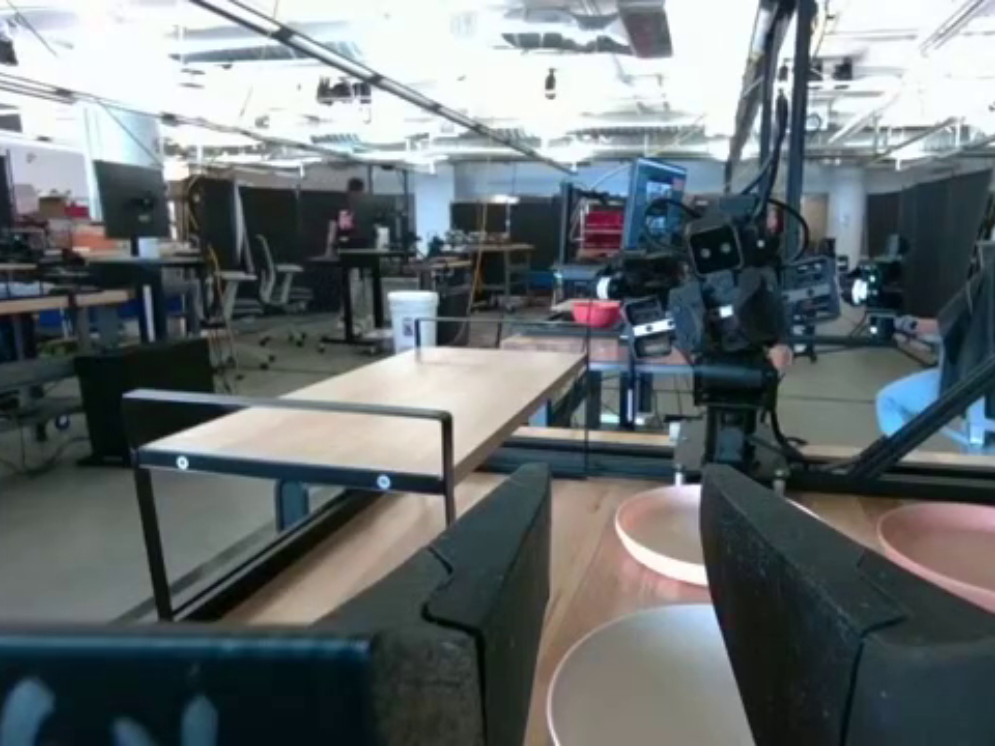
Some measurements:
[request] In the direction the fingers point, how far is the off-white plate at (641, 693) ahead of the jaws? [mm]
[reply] 222
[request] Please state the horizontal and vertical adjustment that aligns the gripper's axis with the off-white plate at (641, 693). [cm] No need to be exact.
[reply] 3 right; 26 down
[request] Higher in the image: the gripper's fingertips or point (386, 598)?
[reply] the gripper's fingertips
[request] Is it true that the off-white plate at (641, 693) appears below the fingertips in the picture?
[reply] yes
